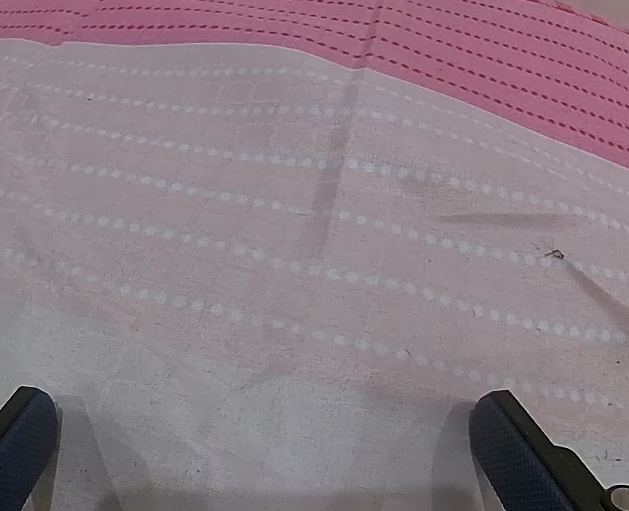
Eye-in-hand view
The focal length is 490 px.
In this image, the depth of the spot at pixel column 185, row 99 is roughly 18 centimetres.
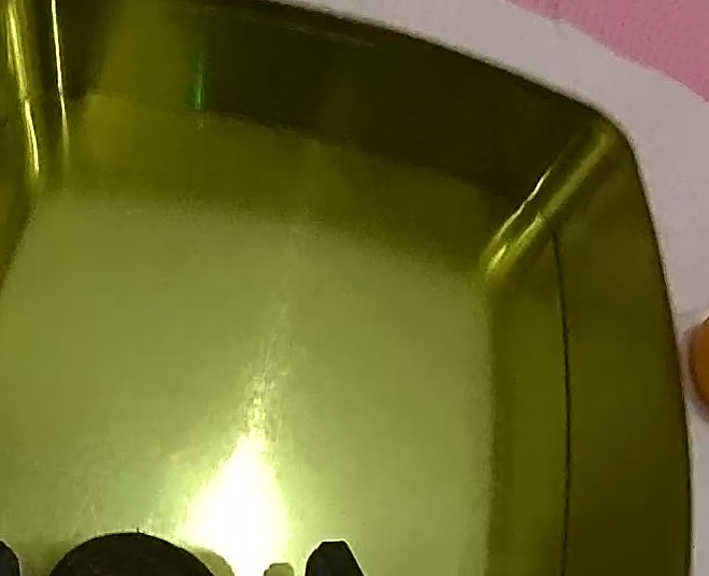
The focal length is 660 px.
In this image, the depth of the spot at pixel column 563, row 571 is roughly 16 centimetres.
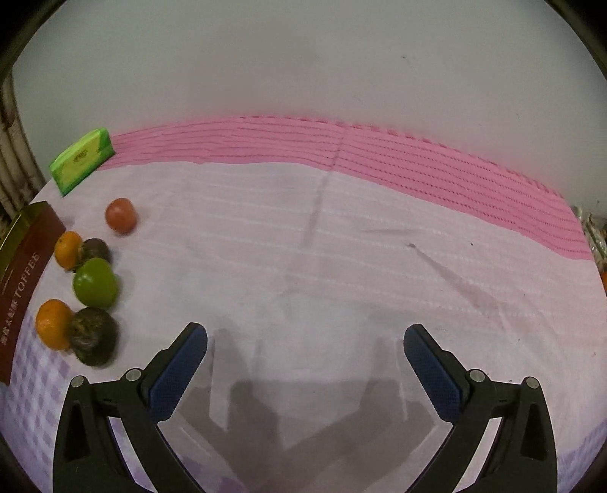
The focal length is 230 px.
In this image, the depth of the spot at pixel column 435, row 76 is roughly 21 centimetres.
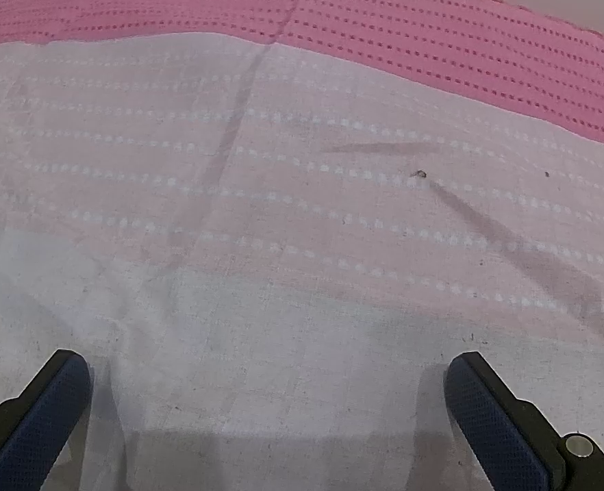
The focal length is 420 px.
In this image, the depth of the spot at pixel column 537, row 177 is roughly 16 centimetres.
